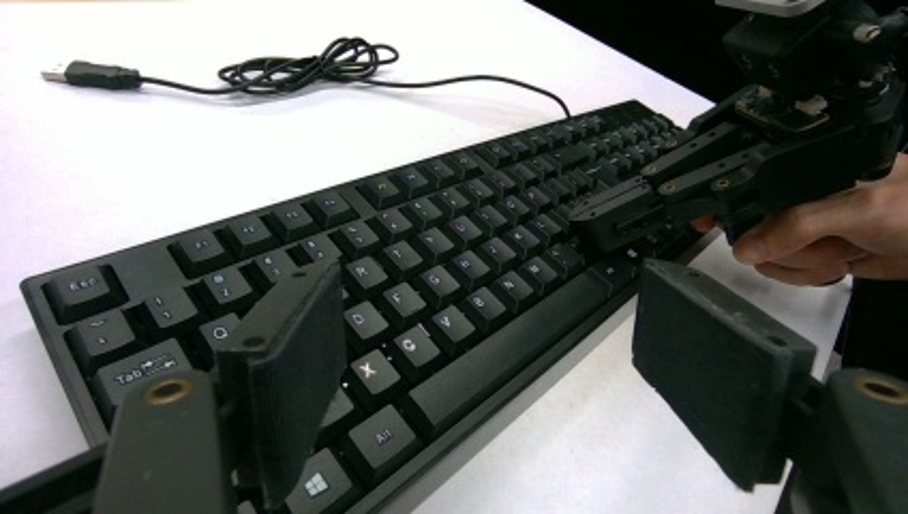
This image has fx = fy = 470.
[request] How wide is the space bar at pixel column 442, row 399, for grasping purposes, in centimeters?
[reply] 1.7 cm
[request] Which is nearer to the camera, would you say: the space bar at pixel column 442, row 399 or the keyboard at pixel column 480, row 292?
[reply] The space bar
